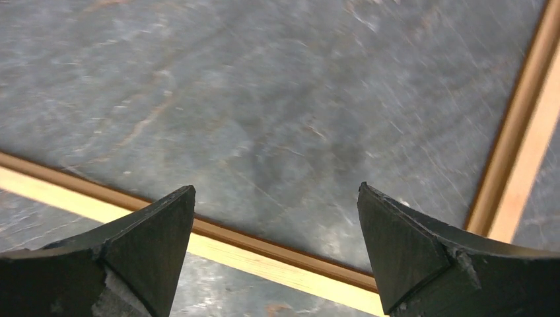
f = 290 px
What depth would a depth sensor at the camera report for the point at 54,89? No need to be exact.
0.22 m.
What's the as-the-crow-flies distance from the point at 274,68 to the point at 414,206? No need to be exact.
0.14 m.
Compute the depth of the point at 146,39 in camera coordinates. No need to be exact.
0.21 m.
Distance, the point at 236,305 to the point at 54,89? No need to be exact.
0.22 m.
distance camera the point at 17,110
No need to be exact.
0.22 m.
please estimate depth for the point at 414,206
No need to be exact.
0.21 m.
